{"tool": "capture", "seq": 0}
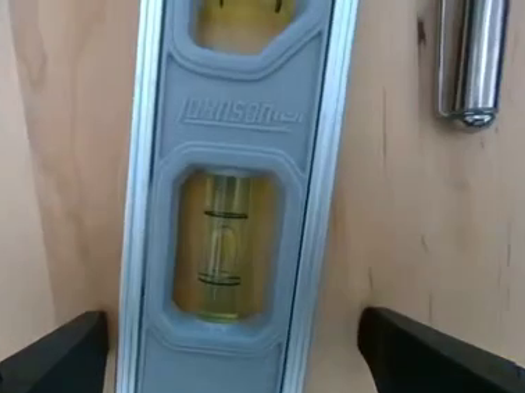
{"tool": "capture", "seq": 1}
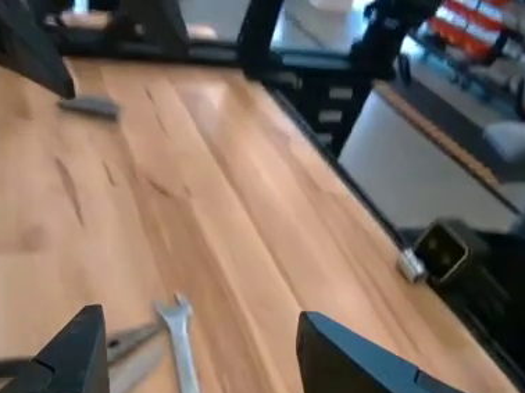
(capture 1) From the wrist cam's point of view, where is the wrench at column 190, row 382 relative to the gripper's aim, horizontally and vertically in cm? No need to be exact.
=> left 2 and down 12
